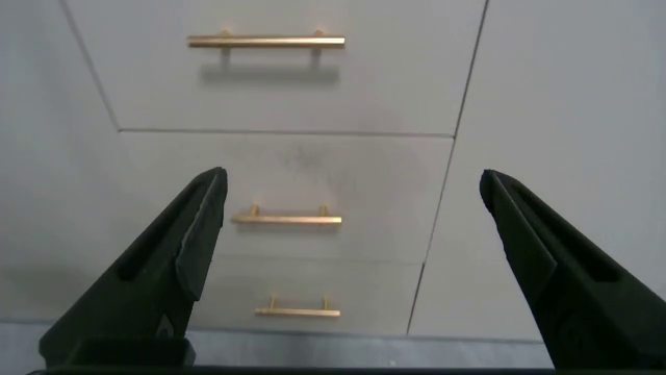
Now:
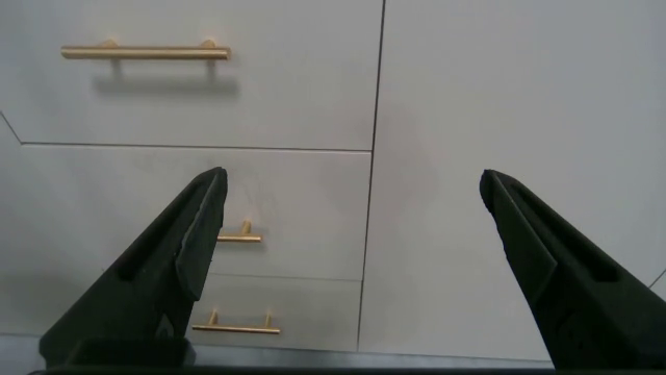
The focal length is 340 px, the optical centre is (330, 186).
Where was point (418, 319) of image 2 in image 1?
[471, 301]
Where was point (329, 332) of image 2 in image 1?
[381, 316]
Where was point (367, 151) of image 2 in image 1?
[450, 137]
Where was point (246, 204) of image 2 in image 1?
[325, 189]
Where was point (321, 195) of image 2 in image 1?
[398, 179]
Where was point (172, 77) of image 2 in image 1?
[277, 66]
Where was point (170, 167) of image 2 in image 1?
[259, 153]
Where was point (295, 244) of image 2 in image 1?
[365, 227]
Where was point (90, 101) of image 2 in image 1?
[194, 90]
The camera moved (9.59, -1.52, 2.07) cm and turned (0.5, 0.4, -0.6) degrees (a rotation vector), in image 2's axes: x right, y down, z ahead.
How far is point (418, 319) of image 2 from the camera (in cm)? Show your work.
Same point in image 1: (471, 301)
Lens distortion: small
With the camera's turn undone = (471, 301) rotated by (-0.5, -0.4, 0.6) degrees = (467, 305)
Shift in x = 467 - 418 = 49 px
Pixels from centre = 467 - 330 = 137 px
Depth = (focal length * move right - pixels from centre * move ahead) / shift = (340 * 9.59 - 137 * 2.07) / 49 = (3260.6 - 283.59) / 49 = 2977.01 / 49 = 60.8 cm
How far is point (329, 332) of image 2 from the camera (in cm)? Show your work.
Same point in image 1: (381, 316)
Lens distortion: small
With the camera's turn undone = (381, 316) rotated by (-0.5, -0.4, 0.6) degrees = (377, 320)
Shift in x = 377 - 329 = 48 px
Pixels from centre = 377 - 330 = 47 px
Depth = (focal length * move right - pixels from centre * move ahead) / shift = (340 * 9.59 - 47 * 2.07) / 48 = (3260.6 - 97.29) / 48 = 3163.31 / 48 = 65.9 cm
